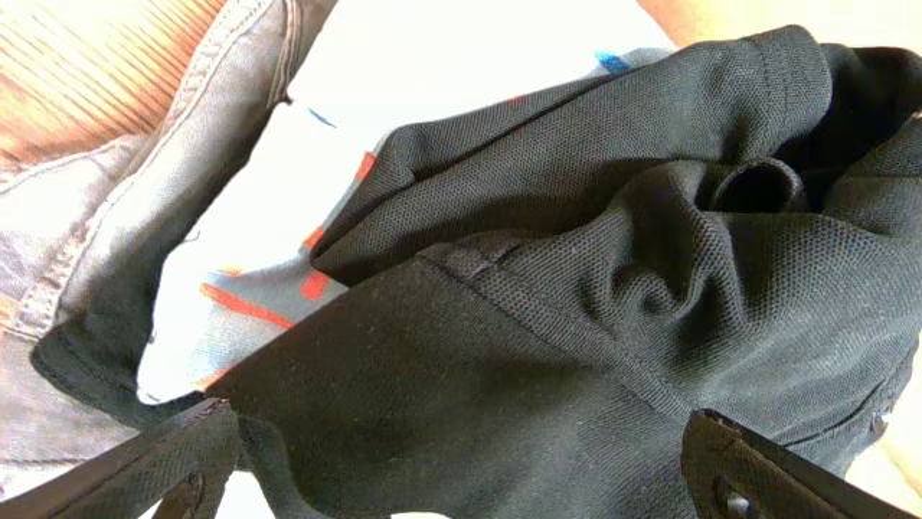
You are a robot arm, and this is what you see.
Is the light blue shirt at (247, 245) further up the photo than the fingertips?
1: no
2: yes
2
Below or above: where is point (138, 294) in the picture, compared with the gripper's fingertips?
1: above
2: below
1
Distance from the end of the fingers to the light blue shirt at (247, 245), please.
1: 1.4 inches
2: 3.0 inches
2
